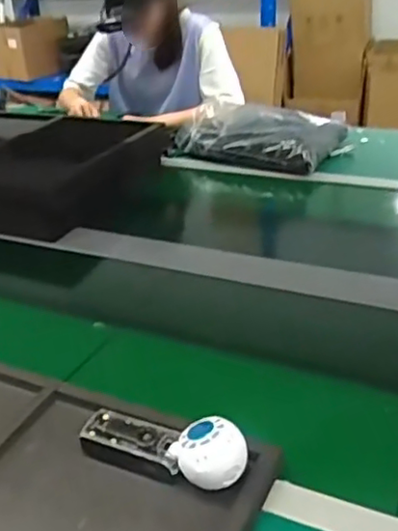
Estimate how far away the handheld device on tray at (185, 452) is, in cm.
62.0
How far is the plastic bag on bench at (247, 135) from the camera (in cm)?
147.4
